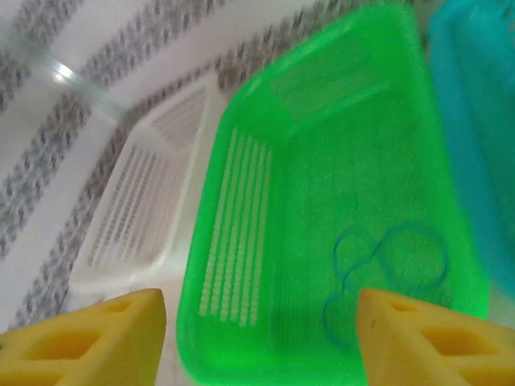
the teal basket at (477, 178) separation from fingertips: 17.5 centimeters
